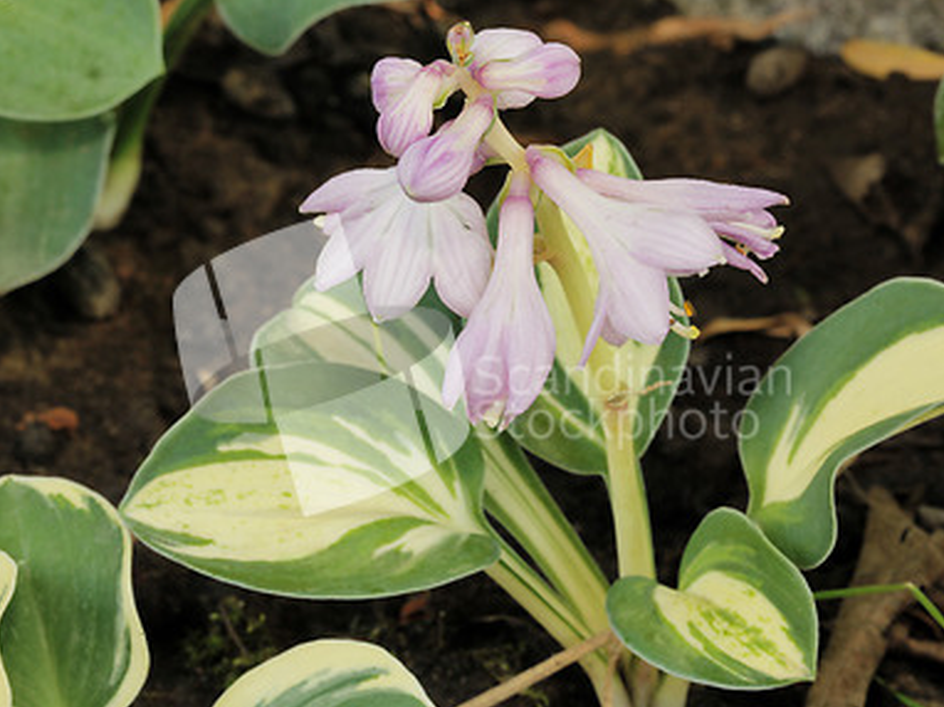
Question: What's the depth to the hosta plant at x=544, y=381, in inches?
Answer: Roughly 11.8 inches.

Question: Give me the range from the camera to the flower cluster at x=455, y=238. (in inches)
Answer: That's 11.1 inches.

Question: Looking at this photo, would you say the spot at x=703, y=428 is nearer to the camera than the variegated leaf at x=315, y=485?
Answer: nope

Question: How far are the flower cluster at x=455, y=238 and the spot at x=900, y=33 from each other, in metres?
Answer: ~0.241 metres

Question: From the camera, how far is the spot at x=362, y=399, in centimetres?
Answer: Roughly 33.7 centimetres.

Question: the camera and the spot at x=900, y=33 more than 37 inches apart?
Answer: nope

